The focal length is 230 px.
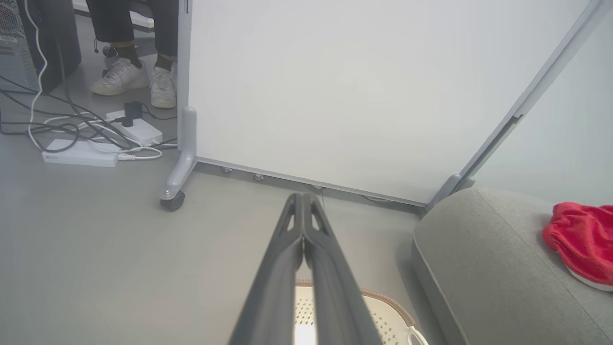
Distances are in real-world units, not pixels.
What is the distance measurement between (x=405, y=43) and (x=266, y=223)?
0.640 metres

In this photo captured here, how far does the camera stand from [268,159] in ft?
2.591

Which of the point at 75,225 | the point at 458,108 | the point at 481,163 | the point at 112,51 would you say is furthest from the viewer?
the point at 112,51

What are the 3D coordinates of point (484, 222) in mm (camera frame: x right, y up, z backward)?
(398, -88, -518)

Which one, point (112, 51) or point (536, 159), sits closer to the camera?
point (536, 159)

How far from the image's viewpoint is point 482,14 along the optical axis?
0.560 m

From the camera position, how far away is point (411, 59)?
62.3 centimetres

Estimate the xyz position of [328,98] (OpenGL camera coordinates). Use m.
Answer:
(0.061, 0.244, -0.676)

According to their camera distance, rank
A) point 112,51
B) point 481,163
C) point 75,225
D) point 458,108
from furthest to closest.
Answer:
point 112,51
point 481,163
point 458,108
point 75,225

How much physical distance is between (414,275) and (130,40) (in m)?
1.551

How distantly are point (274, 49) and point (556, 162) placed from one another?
3.708 feet

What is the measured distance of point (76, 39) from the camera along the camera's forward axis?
1.163 metres

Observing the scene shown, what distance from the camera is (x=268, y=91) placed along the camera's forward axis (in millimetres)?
652

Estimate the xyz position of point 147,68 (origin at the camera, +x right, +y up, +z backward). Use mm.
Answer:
(-876, 629, -1247)

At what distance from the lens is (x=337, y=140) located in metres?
0.761

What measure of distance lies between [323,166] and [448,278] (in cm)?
48.5

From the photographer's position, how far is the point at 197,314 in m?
0.492

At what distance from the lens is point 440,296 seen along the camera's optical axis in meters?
0.570

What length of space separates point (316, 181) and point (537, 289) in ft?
2.070

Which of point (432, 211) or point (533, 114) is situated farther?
point (533, 114)

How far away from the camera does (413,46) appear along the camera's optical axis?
1.977 feet

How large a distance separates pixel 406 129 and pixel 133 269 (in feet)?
2.755

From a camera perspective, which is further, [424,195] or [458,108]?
[424,195]
